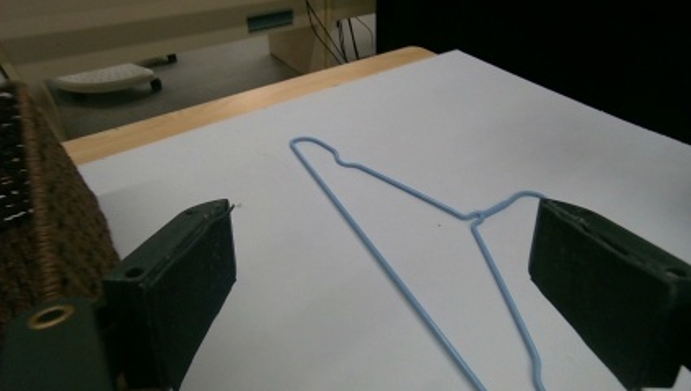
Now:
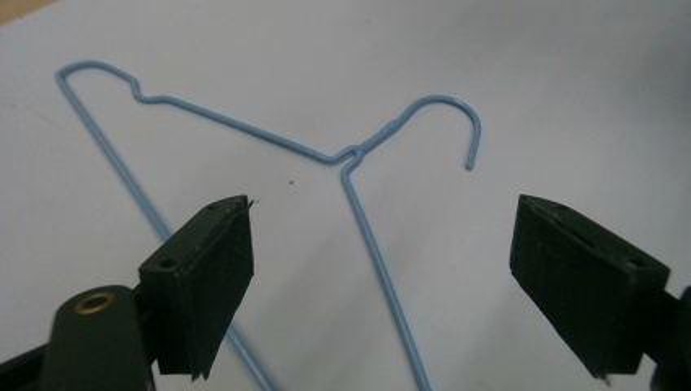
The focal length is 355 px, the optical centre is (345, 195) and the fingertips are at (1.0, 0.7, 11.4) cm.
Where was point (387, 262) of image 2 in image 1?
[504, 281]
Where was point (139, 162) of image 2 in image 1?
[343, 198]
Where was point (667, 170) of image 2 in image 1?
out of view
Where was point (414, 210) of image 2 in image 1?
[520, 255]
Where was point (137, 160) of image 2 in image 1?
[342, 197]
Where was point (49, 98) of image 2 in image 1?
[285, 153]
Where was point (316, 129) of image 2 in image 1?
[453, 198]
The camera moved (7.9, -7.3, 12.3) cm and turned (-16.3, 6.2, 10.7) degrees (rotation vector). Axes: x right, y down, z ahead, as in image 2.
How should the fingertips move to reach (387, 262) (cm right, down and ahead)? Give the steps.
Match in image 1: (504, 281)
Lens distortion: small
Without the rotation = (504, 281) rotated by (16.3, -6.2, -10.7) degrees = (461, 152)
Disparity in y = 152 − 262 = -110 px
Pixels from centre = 152 − 195 = -43 px
Depth = (focal length × move down − pixels from centre × move ahead) ÷ disparity = (355 × (-7.3) − (-43) × 12.3) ÷ (-110) = (-2591.5 − (-528.9)) ÷ (-110) = -2062.6 ÷ (-110) = 18.8 cm
Right of the camera = (x − centre x) × depth ÷ focal length = (387 − 345) × 18.8 ÷ 355 = 2.2 cm
Down from the camera = (y − centre y) × depth ÷ focal length = (262 − 195) × 18.8 ÷ 355 = 3.5 cm
From the fingertips = (right, down, depth) − fingertips = (2.2, 3.5, 18.8) − (1.0, 0.7, 11.4) = (1.2, 2.8, 7.4) cm
Between the fingers? no
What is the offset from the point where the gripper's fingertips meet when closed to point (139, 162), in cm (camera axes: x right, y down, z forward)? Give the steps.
Match in image 1: (343, 198)
Lens distortion: small
Without the rotation = (343, 198) rotated by (16.3, -6.2, -10.7) degrees = (294, 99)
Disparity in x = 294 − 139 = 155 px
Pixels from centre = 294 − 345 = -51 px
Depth = (focal length × move right − pixels from centre × move ahead) ÷ disparity = (355 × 7.9 − (-51) × 12.3) ÷ 155 = (2804.5 − (-627.3)) ÷ 155 = 3431.8 ÷ 155 = 22.1 cm
Right of the camera ≈ -13.0 cm
Down from the camera ≈ -2.1 cm
From the fingertips = (right, down, depth) − fingertips = (-13.0, -2.1, 22.1) − (1.0, 0.7, 11.4) = (-14.0, -2.8, 10.7) cm
Between the fingers? no
